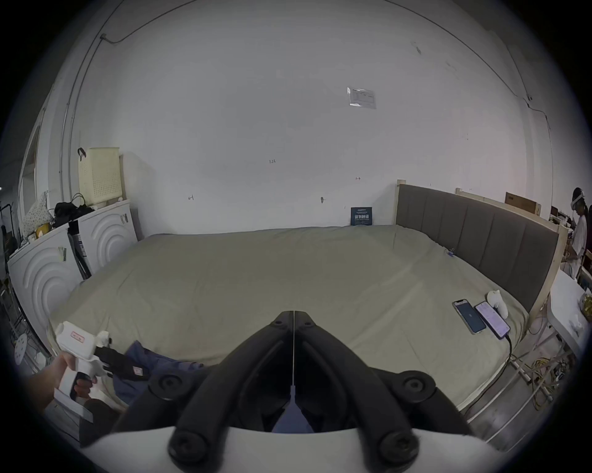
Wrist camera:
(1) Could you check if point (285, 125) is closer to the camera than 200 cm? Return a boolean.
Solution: True
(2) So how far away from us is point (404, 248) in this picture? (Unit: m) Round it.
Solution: 0.75 m.
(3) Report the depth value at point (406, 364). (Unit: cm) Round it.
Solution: 27 cm.
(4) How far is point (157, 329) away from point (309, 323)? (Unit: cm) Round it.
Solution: 52 cm.
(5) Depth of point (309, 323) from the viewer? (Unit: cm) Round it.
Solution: 9 cm.
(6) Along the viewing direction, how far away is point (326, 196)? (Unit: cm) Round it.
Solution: 121 cm.
